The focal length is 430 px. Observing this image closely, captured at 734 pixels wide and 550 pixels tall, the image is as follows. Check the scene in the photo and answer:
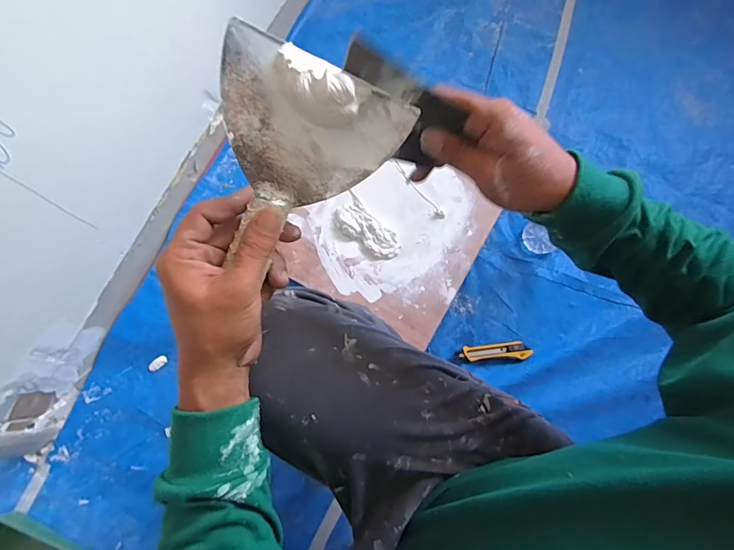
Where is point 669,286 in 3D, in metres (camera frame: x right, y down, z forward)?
(0.258, 0.010, 0.358)

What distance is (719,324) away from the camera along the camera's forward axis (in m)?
0.331

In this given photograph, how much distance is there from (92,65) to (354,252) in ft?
1.823

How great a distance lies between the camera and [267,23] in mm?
1015

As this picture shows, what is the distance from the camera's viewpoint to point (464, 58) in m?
1.075

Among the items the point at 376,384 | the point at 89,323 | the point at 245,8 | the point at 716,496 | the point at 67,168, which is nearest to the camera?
the point at 716,496

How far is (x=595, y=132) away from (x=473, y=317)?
0.559 m

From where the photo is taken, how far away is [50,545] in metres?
0.781

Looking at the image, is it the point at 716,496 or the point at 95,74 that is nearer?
the point at 716,496

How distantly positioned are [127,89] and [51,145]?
187mm

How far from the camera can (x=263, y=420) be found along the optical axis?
1.213ft

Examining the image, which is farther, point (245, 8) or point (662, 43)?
point (662, 43)

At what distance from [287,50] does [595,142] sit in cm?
94.9

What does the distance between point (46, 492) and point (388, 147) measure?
0.955 metres

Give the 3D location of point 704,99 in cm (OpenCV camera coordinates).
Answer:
(84.0, -43.7, 103.9)

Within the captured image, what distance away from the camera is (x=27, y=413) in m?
0.787

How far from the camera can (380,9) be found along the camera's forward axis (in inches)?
42.69

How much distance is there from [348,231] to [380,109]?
60.0 centimetres

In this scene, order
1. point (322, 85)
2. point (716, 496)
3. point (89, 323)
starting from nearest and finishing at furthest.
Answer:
point (716, 496)
point (322, 85)
point (89, 323)

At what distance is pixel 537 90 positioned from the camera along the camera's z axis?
3.456 feet

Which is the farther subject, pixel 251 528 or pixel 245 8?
pixel 245 8

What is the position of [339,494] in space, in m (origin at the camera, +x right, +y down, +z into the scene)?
(-0.027, 0.219, 0.433)

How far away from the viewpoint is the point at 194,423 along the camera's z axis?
1.016ft
